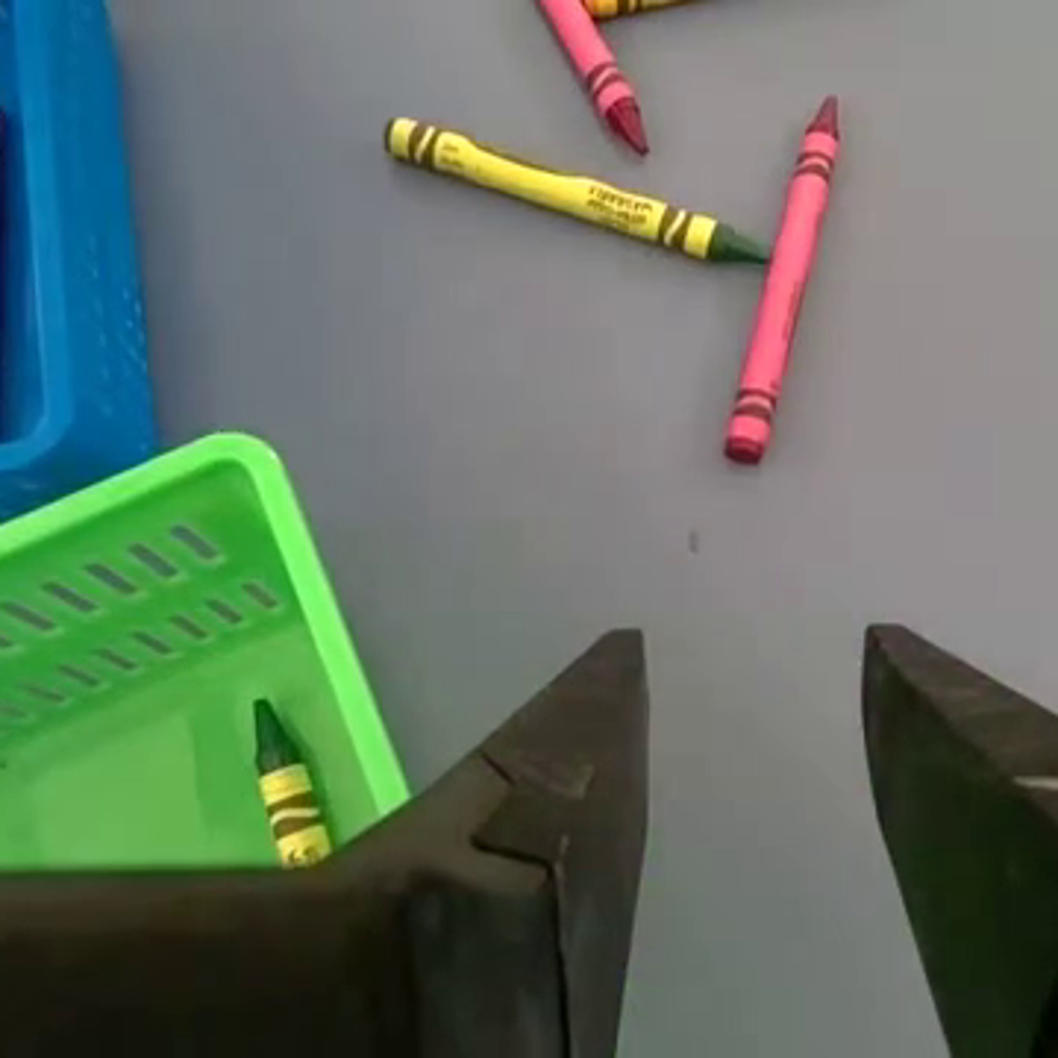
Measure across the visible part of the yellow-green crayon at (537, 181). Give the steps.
Actual size ≈ 9.0 cm
Opposite edges: (386, 131), (765, 258)
Apparent size = √((765 - 386)² + (258 - 131)²) = 400 px
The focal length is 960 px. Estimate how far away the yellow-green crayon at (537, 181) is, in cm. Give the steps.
Distance from the camera = focal length · actual size / apparent size = 960 · 9.0 / 400 = 21.6 cm
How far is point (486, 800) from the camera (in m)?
0.067
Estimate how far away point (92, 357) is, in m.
0.157
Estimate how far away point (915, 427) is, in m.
0.204
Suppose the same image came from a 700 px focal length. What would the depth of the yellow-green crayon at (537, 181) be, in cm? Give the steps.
Distance from the camera = focal length · actual size / apparent size = 700 · 9.0 / 400 = 15.8 cm
